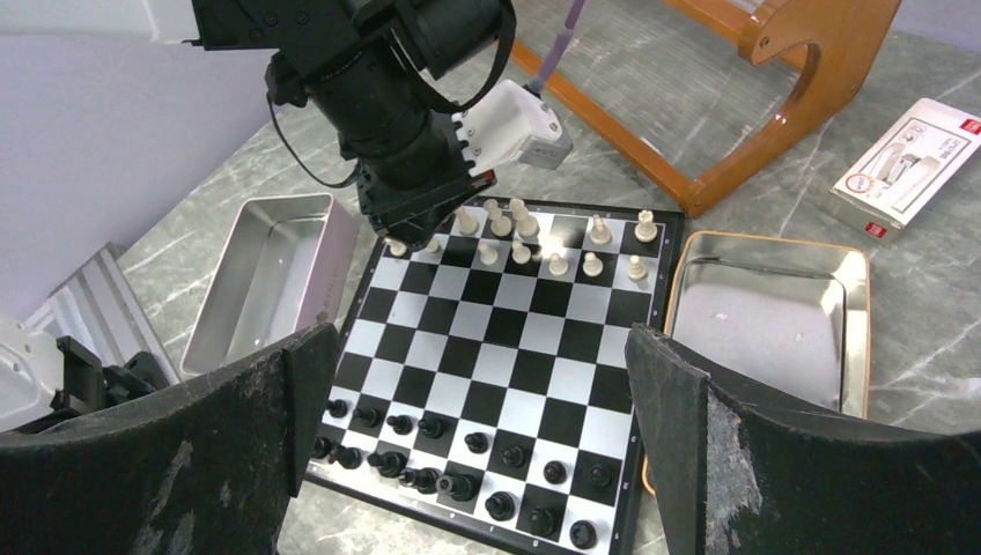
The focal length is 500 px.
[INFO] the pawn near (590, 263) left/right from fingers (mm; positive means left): -79
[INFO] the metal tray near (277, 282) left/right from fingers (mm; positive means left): +231
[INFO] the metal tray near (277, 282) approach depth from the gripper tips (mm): 253
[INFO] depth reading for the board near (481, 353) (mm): 412
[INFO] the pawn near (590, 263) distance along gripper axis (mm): 188
